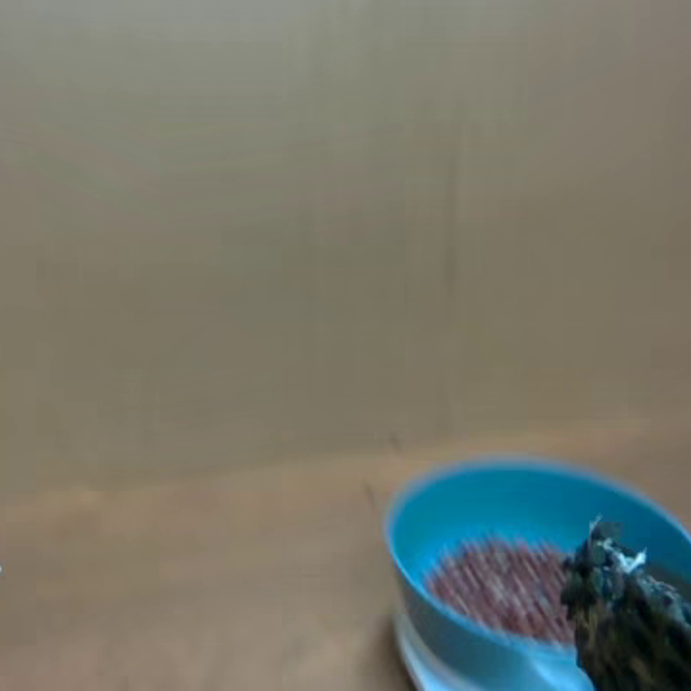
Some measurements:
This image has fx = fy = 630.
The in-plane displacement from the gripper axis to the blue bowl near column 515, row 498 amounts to 0.160 meters right and 0.211 meters down.
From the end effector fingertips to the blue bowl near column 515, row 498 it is 0.379 meters.
